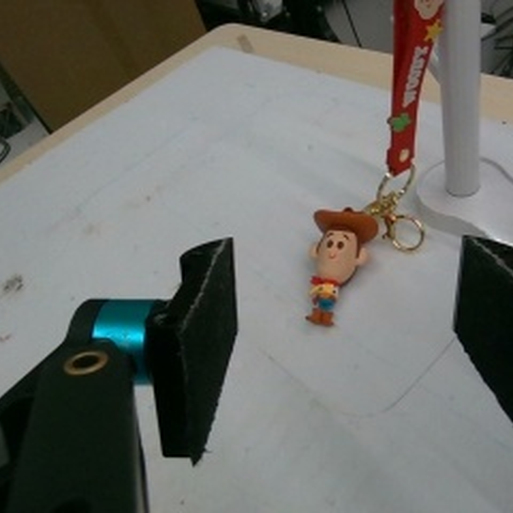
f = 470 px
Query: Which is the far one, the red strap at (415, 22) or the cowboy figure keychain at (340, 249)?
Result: Looks like the cowboy figure keychain.
